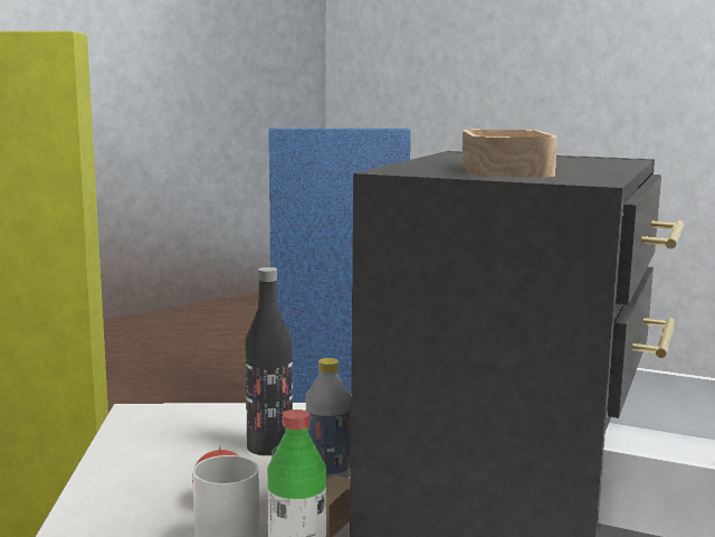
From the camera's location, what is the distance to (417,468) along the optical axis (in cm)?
96.9

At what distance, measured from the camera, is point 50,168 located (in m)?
2.074

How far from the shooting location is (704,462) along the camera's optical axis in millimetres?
1068

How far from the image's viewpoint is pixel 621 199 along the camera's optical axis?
2.708 ft

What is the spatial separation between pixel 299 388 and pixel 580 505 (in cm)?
188.3

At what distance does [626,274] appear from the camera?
86.0 cm

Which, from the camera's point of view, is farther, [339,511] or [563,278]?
[339,511]

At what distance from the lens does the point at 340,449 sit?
1288mm

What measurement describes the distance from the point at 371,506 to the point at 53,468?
1506 millimetres

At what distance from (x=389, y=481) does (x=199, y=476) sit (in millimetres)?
283

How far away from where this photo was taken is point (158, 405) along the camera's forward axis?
159.0 cm

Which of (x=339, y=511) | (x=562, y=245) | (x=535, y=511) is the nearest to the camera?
(x=562, y=245)

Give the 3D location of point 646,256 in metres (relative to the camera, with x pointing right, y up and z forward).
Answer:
(0.335, 0.014, 1.009)

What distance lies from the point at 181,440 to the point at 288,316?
1.250m

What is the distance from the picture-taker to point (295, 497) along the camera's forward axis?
3.180ft

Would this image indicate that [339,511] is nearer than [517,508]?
No

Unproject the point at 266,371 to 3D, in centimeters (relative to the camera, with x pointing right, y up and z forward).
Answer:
(-14.4, -16.4, 135.4)

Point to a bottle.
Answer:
(296, 482)
